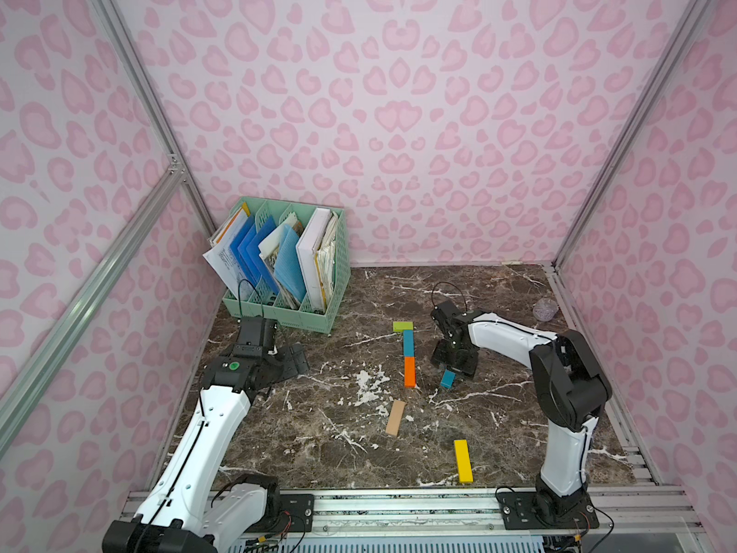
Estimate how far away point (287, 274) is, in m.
0.950
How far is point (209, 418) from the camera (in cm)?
47.6
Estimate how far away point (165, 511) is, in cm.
39.6
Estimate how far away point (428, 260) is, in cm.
126.8
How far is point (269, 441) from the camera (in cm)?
85.4
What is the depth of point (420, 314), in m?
1.100
